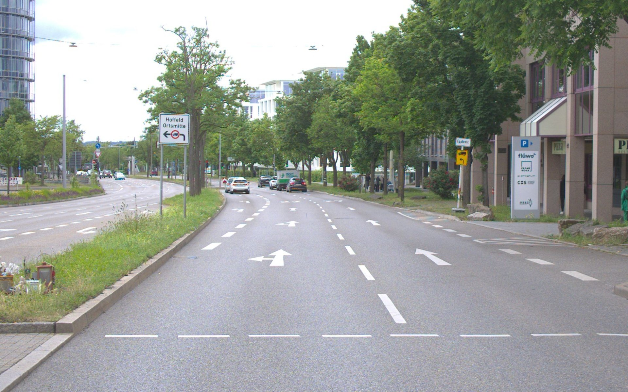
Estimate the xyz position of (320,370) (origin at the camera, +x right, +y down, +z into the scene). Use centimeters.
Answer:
(7, 143, 905)

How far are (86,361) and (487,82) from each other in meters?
38.3

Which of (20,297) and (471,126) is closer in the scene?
(20,297)

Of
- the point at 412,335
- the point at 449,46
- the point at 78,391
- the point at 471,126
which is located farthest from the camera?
the point at 471,126

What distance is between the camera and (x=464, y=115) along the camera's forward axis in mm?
50236

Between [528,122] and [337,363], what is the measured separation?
4392 centimetres

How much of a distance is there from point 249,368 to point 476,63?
3789cm

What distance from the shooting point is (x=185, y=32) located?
2735 inches

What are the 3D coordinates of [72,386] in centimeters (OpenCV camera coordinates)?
(-173, 140, 810)

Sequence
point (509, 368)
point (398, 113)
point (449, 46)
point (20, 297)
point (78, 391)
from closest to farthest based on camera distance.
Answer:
point (78, 391) < point (509, 368) < point (20, 297) < point (449, 46) < point (398, 113)

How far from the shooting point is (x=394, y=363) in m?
9.36

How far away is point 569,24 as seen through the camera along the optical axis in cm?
2495

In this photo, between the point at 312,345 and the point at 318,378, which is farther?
the point at 312,345

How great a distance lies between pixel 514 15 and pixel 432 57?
2218 centimetres

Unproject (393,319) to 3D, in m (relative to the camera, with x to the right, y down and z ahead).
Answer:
(0.90, 1.41, 12.40)

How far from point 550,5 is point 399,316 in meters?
12.6

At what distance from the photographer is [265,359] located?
374 inches

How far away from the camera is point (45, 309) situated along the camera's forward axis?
11260mm

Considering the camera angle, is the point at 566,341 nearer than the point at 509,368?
No

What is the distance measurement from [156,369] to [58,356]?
39.0 inches

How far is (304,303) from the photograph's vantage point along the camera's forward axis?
14.1 m

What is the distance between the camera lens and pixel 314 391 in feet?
26.5

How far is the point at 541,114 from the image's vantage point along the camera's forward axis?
161 ft
